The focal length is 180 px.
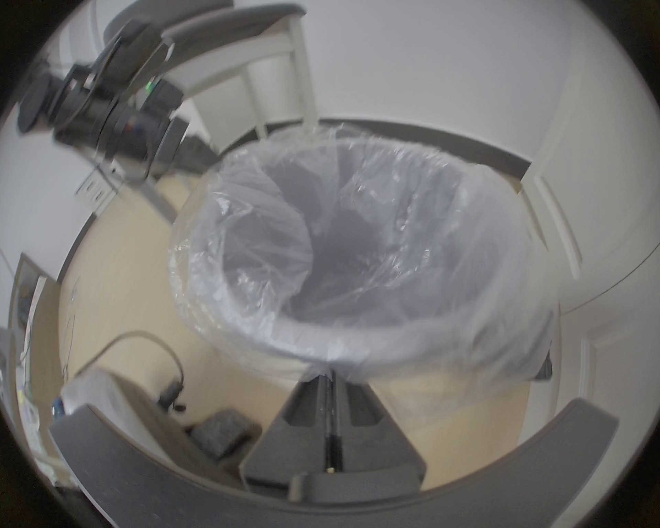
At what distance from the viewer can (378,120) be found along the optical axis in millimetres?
538

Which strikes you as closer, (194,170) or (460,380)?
(194,170)

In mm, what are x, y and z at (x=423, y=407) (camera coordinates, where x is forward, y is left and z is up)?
(222, -154, -234)

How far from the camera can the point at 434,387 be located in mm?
235

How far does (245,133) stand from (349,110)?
1.553ft

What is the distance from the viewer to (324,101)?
537 millimetres

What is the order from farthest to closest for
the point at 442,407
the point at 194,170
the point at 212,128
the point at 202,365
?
the point at 212,128 → the point at 202,365 → the point at 442,407 → the point at 194,170

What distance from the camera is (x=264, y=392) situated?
0.26 meters

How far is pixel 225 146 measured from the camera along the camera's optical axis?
58.8 centimetres

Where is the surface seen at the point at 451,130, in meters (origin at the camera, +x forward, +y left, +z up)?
(0.460, -0.430, 0.477)

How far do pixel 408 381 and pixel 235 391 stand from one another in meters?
0.31

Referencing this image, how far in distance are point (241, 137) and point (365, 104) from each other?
1.790 ft

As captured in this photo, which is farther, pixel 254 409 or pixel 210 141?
pixel 210 141

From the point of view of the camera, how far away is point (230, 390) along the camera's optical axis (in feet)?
0.87

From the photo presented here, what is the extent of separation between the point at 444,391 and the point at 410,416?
71 millimetres

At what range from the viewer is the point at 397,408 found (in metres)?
0.23

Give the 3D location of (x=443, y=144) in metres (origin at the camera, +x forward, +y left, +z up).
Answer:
(0.513, -0.422, 0.448)

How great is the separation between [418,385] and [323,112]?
0.89 metres

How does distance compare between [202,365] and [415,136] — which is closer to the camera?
[202,365]

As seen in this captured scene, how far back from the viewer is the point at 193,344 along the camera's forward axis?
31.6 centimetres

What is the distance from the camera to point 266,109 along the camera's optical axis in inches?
24.08

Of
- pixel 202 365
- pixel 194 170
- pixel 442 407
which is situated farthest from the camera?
pixel 202 365

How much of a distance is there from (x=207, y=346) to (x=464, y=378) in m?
0.51
